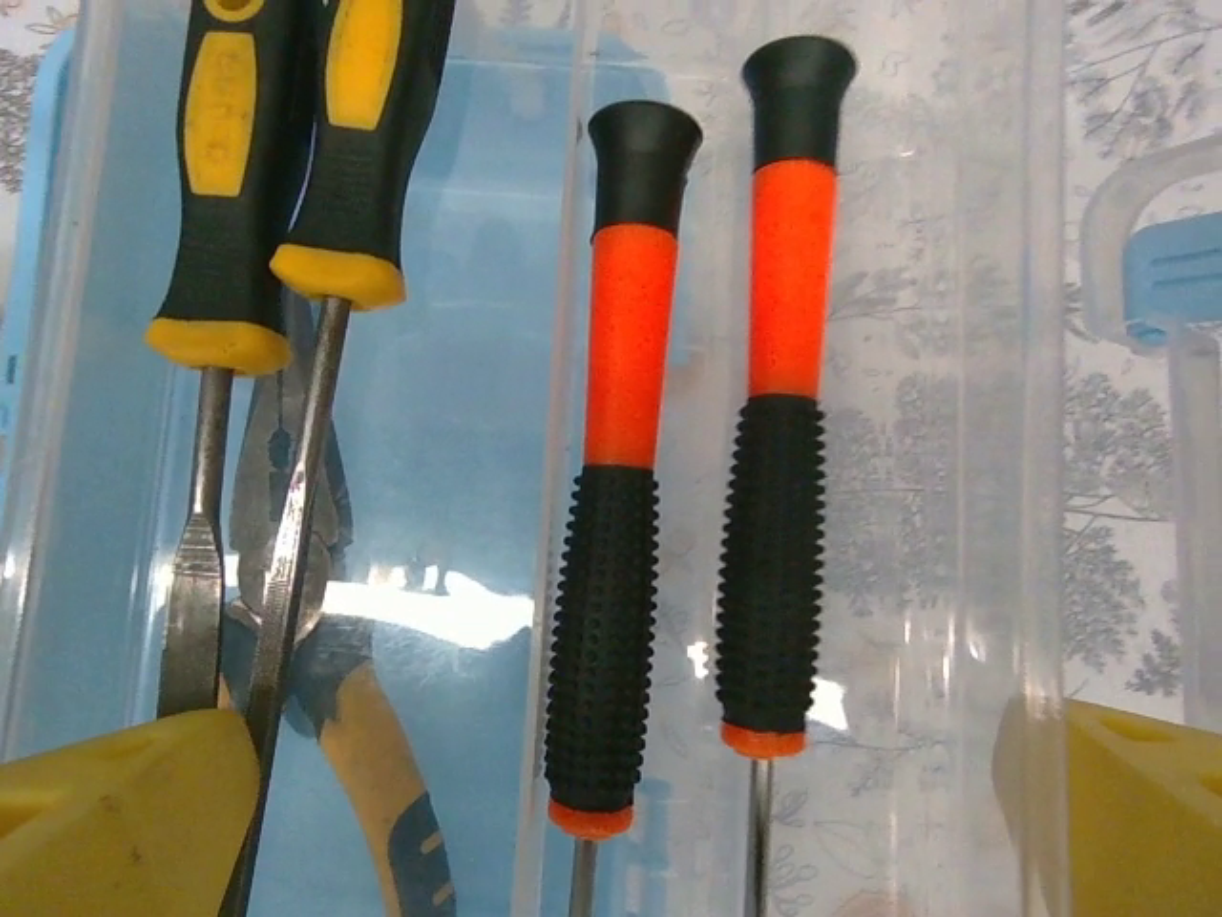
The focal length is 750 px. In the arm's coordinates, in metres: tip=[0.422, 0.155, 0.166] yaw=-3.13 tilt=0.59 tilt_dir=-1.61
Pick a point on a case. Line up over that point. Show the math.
Case: pixel (480, 383)
Spot straight below the gripper: (607, 639)
Gap right in the image: about -0.040 m
Gap up in the image: about 0.084 m
Image right, in the arm's axes = (cos(yaw), sin(yaw)) = (cos(-3.13), sin(-3.13)) = (-1.000, -0.012)
Image up, in the arm's axes = (-sin(yaw), cos(yaw)) = (0.012, -1.000)
Move = gap right * image right + gap up * image up = -0.040 * (-1.000, -0.012) + 0.084 * (0.012, -1.000) = (0.041, -0.084) m
Goal = tip + move = (0.422, 0.155) + (0.041, -0.084) = (0.463, 0.071) m
Length of the move = sqrt(0.041^2 + (-0.084)^2) = 0.093 m
Lined up to begin with (within 0.02 m)? 0.093 >= 0.02, so no
